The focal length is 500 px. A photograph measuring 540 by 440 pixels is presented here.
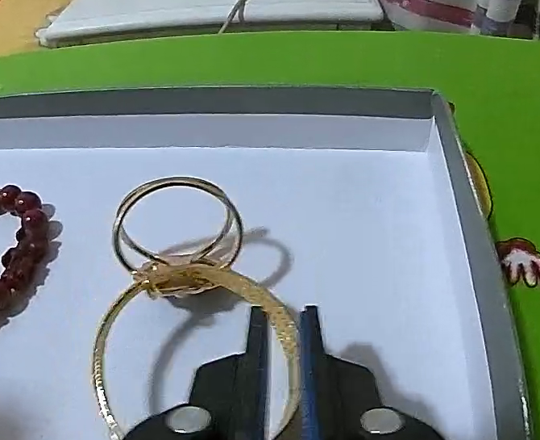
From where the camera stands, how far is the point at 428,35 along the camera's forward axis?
29.0 cm

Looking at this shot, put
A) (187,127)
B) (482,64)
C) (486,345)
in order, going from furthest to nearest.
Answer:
(482,64), (187,127), (486,345)

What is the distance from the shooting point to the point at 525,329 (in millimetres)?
149

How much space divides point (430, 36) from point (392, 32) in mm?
25

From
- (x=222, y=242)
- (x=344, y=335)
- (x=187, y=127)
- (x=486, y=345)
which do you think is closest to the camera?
(x=486, y=345)

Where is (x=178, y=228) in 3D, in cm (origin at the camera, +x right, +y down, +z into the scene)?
(-3.4, 0.3, 18.5)

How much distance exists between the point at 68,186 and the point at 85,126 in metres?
0.030

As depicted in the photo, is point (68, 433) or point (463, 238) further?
point (463, 238)

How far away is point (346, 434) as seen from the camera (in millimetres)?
79

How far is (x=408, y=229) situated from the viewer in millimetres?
180

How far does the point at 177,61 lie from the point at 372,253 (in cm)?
17.2

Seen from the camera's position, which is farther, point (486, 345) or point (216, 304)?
point (216, 304)

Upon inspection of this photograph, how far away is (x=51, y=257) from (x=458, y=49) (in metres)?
0.253

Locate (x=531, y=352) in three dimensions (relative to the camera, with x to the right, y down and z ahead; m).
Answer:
(0.085, 0.044, 0.143)

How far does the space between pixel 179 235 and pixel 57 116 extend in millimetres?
89

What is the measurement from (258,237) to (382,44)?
0.546ft

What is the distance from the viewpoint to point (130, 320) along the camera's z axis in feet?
0.521

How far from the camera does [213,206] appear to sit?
19.3 centimetres

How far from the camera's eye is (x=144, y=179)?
8.05 inches

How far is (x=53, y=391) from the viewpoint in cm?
14.1

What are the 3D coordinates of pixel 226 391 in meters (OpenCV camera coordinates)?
(-0.008, 0.032, 0.090)

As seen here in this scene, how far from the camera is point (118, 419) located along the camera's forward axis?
5.32 inches
